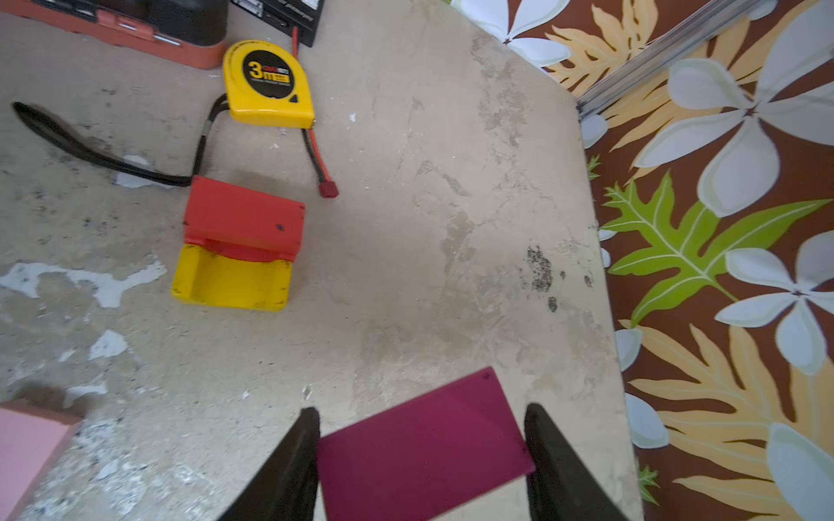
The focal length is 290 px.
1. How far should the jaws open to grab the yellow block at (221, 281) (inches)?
~1.1 in
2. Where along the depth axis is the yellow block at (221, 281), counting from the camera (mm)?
~182 mm
